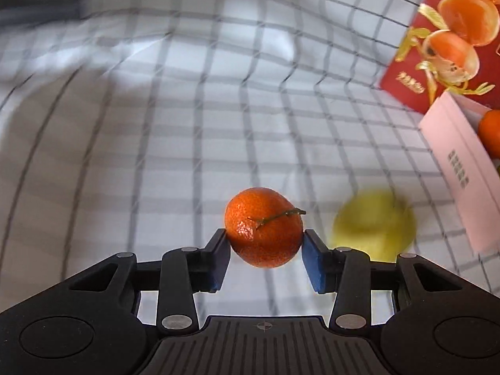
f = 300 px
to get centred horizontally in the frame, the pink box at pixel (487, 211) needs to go left.
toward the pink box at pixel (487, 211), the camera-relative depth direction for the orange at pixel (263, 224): farther
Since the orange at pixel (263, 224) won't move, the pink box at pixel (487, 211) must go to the left in the image to meet it.
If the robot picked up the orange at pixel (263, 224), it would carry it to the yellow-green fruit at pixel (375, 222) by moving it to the right in the frame.
